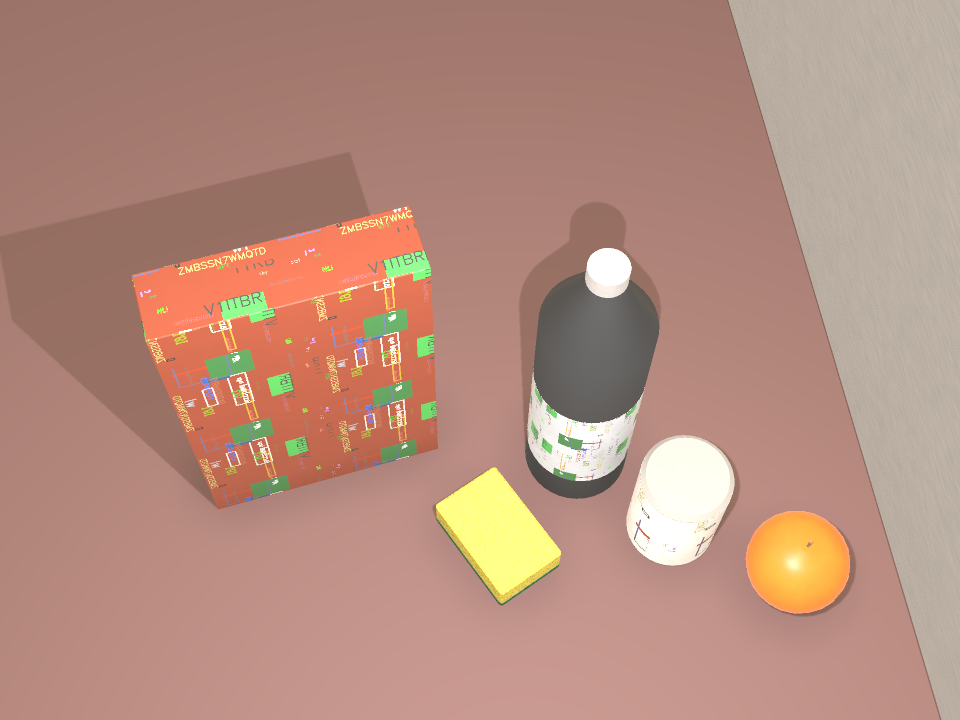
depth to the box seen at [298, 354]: 976 mm
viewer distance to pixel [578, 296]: 948 mm
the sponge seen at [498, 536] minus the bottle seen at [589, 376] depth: 155 mm
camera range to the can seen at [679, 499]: 1061 mm
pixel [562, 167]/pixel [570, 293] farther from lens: pixel [562, 167]
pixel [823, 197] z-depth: 1907 mm
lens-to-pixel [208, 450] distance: 1066 mm
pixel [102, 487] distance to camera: 1178 mm
